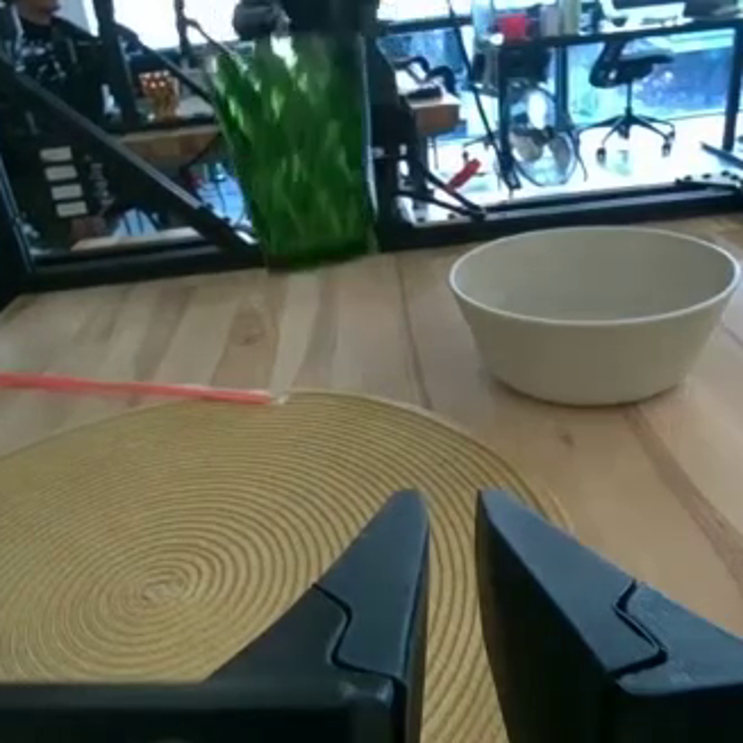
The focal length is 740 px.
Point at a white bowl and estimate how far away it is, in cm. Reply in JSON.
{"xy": [591, 303], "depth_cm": 51.3}
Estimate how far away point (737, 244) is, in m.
0.645
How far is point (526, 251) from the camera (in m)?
0.502
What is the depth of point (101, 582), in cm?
33.3
